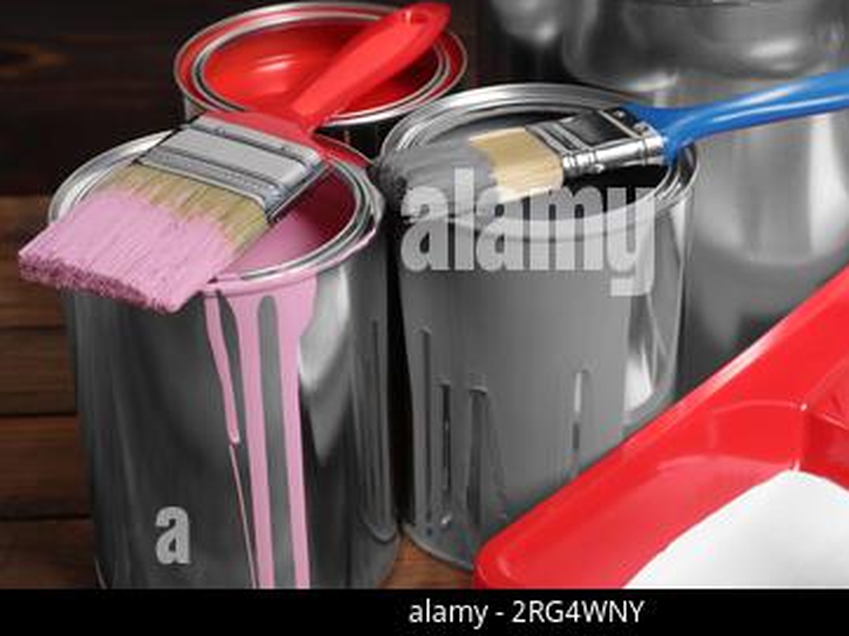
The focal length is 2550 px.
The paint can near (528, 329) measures 9.5 centimeters across.
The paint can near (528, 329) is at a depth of 84.4 centimeters.
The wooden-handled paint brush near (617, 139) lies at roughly 85.2 centimeters from the camera.
